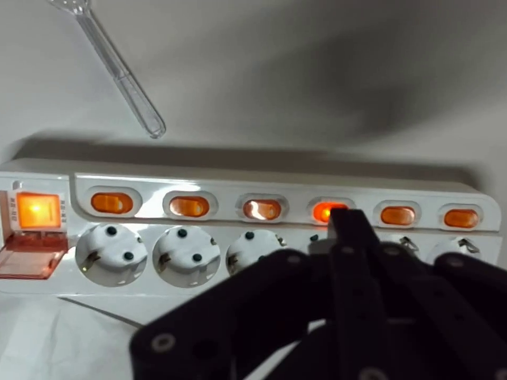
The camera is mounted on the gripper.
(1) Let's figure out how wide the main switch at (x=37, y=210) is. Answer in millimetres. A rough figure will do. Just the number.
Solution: 22
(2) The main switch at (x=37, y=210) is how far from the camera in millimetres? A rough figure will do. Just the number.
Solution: 212
